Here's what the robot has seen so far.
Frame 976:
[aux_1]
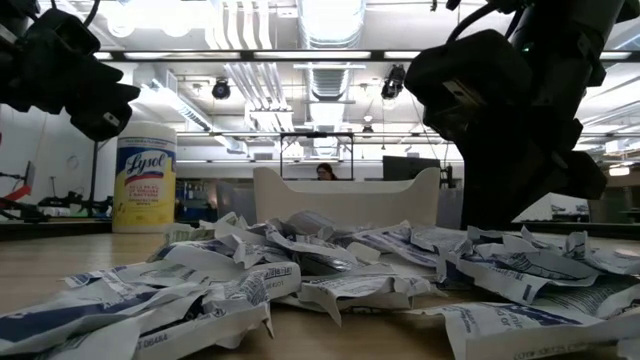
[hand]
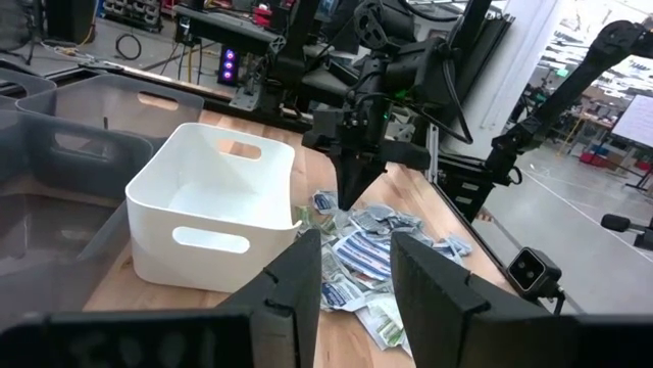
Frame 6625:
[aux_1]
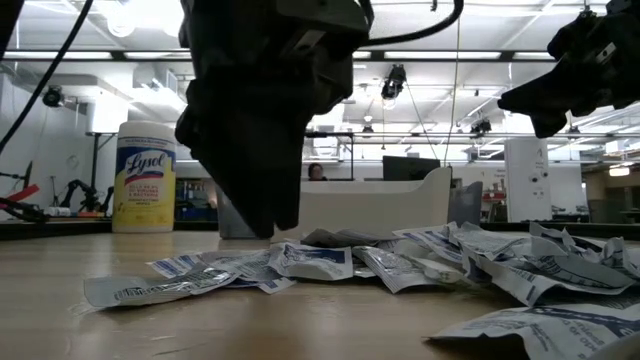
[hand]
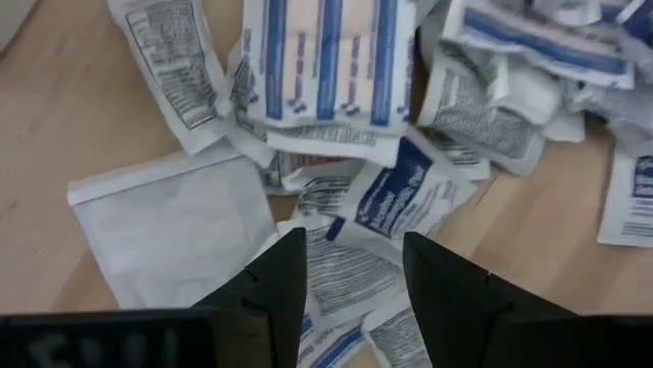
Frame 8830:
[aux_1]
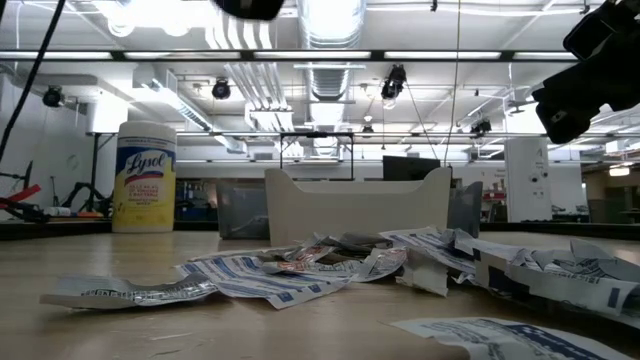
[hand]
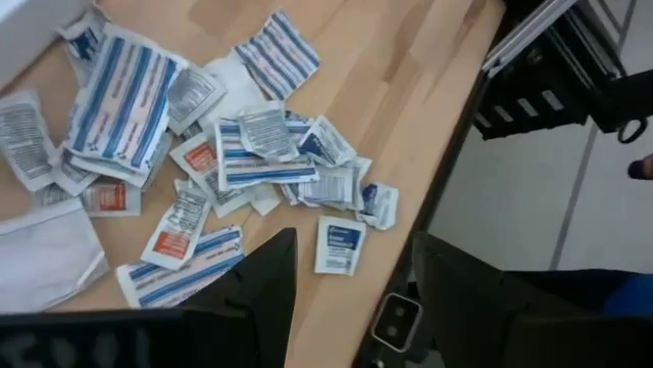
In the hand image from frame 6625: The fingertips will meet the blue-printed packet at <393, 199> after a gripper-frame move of 15 millimetres to the right, 7 millimetres up and 22 millimetres forward.
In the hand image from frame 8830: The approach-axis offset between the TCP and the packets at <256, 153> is 151 millimetres.
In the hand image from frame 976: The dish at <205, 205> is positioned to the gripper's left.
